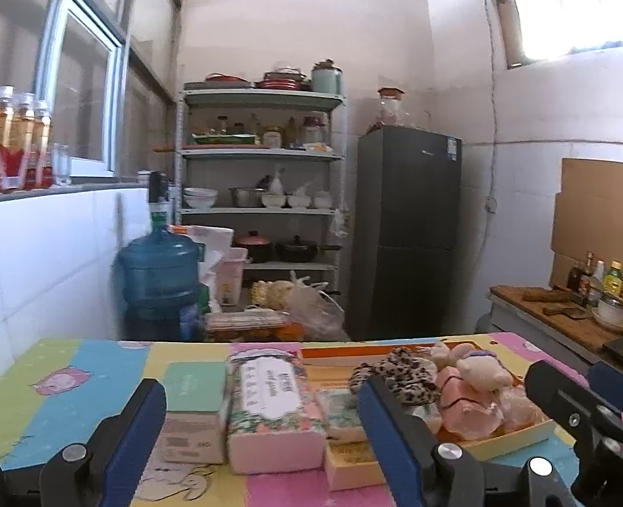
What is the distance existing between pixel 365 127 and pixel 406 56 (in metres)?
0.778

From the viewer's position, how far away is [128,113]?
1.396m

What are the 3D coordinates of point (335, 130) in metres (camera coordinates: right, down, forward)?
(0.189, -0.880, 2.325)

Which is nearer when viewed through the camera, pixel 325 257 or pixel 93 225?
pixel 93 225

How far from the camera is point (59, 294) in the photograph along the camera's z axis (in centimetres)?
56.6

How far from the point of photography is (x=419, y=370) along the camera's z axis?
0.354m

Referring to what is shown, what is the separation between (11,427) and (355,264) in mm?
2233

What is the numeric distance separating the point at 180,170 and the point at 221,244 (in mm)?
725

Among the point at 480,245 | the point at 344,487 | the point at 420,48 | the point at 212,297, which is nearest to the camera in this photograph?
the point at 344,487

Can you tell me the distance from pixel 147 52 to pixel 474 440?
2.105 m

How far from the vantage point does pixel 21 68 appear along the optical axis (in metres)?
0.456

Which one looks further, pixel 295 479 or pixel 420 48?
pixel 420 48

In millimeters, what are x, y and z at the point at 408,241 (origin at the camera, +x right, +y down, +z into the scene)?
(593, -79, 2019)

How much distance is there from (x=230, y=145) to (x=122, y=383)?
5.769ft

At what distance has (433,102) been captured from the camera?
2484 millimetres

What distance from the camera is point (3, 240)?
372mm

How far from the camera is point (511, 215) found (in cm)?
178.7

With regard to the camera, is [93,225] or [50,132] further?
[93,225]

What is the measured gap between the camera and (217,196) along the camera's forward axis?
6.830 ft

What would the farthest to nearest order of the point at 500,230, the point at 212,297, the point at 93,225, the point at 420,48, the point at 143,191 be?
the point at 420,48 → the point at 500,230 → the point at 212,297 → the point at 143,191 → the point at 93,225

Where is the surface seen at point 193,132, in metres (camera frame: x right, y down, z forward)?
(-0.774, -0.843, 2.121)

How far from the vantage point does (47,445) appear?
231 millimetres

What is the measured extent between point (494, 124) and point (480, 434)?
212.8 centimetres
